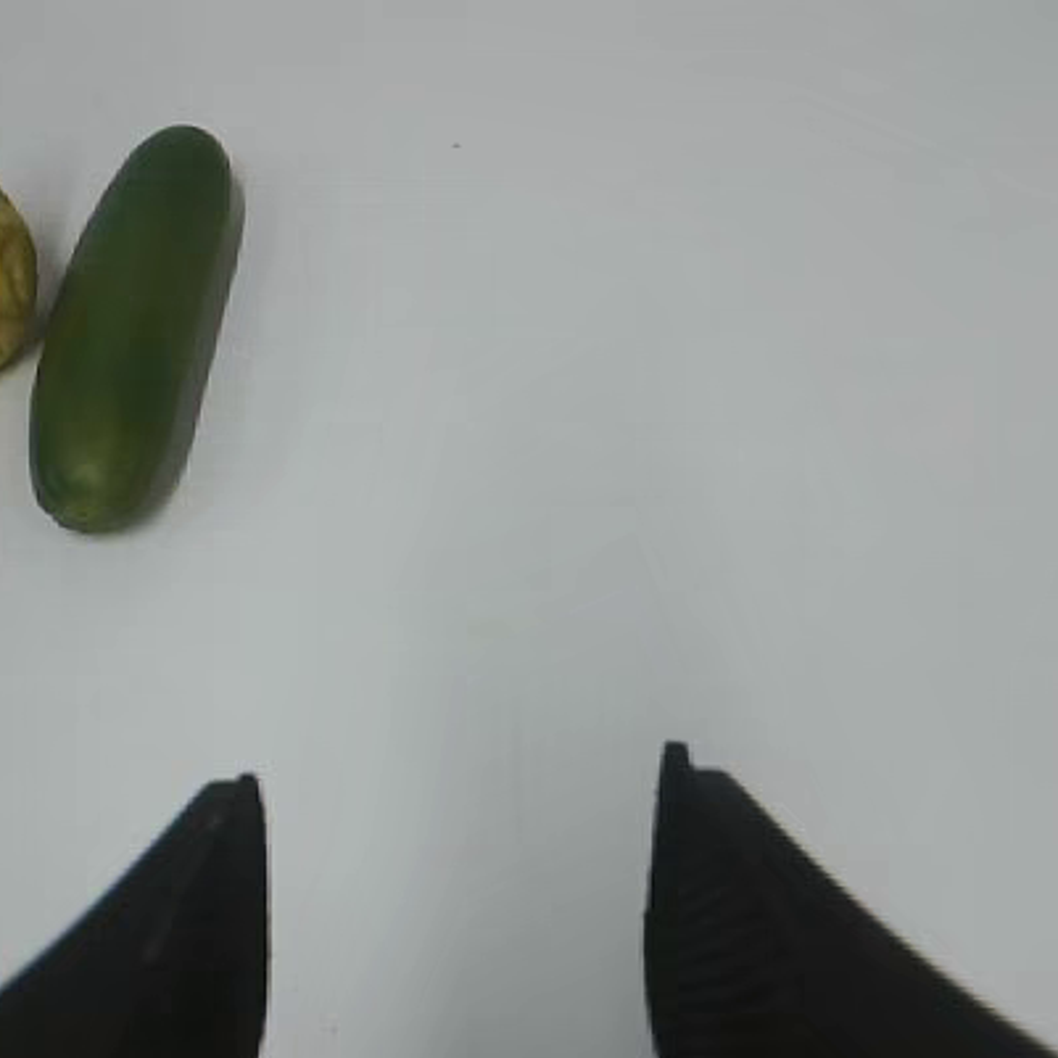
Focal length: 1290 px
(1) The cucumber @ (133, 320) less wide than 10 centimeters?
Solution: yes
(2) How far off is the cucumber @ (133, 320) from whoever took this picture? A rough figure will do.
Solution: 16 inches
